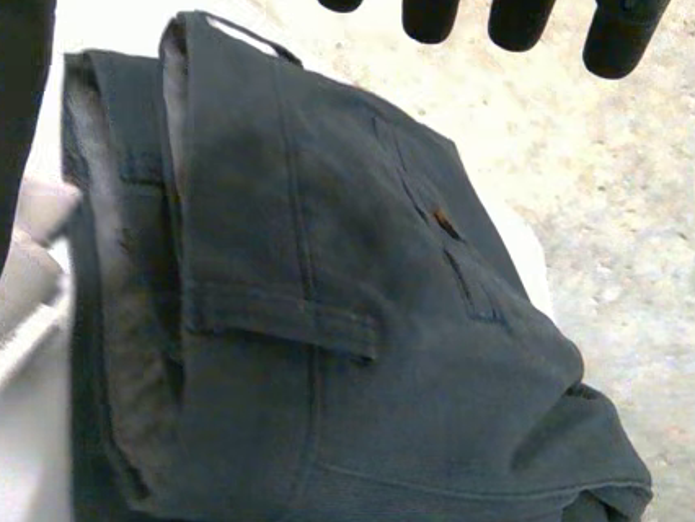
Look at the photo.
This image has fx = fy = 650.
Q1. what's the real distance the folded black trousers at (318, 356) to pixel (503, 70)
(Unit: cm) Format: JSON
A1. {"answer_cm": 46.5}

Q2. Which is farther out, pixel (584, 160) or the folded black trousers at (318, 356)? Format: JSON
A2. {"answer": "pixel (584, 160)"}

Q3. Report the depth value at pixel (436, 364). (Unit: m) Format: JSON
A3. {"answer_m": 0.192}

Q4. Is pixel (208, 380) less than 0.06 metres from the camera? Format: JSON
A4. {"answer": false}

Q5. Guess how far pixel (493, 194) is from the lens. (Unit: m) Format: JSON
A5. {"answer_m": 0.626}

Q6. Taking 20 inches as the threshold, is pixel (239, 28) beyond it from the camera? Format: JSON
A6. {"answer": false}

